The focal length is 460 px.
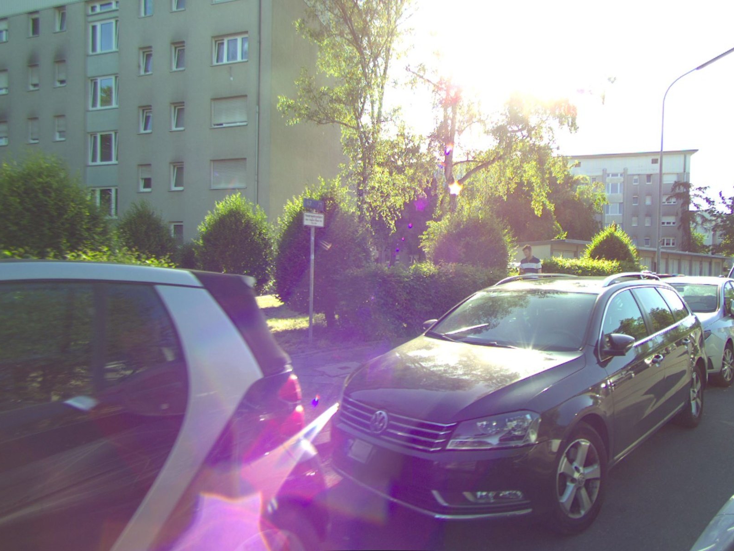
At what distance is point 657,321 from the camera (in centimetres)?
419

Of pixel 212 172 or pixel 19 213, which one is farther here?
pixel 212 172

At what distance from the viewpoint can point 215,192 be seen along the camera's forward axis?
67.6 feet

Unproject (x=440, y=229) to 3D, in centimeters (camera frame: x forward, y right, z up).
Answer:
(1223, 199, 119)

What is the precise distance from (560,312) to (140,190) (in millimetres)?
21509

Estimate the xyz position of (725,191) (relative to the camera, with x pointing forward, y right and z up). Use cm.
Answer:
(4560, 3676, 831)

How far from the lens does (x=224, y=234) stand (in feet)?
42.6

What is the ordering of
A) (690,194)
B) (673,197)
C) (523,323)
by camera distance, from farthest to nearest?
(673,197) → (690,194) → (523,323)

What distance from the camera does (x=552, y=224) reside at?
29.6m

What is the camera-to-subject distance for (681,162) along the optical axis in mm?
56943

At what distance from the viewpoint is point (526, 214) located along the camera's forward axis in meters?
33.2

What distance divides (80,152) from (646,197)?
6193 centimetres

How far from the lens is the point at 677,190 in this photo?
57198 mm

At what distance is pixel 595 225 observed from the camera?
41403mm

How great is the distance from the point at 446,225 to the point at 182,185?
562 inches

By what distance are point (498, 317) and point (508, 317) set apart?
109mm

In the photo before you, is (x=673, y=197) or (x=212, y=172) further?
(x=673, y=197)

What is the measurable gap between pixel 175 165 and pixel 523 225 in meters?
25.2

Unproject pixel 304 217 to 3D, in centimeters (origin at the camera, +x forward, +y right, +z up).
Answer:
(759, -103, 92)

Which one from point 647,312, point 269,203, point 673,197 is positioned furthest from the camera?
point 673,197

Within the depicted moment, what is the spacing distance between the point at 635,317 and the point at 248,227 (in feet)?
36.2

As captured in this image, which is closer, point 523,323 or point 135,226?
point 523,323

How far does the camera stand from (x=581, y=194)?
135 ft
